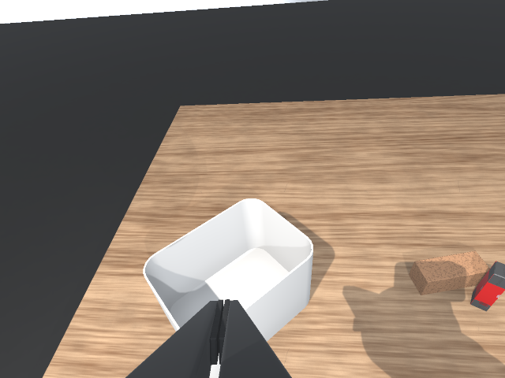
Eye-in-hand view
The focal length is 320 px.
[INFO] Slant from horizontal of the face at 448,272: 0 deg
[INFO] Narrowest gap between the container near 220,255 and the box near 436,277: 15.4 cm
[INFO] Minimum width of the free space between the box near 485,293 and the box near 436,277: 0.8 cm
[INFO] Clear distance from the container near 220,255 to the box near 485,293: 21.9 cm
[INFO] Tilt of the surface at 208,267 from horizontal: 90 deg
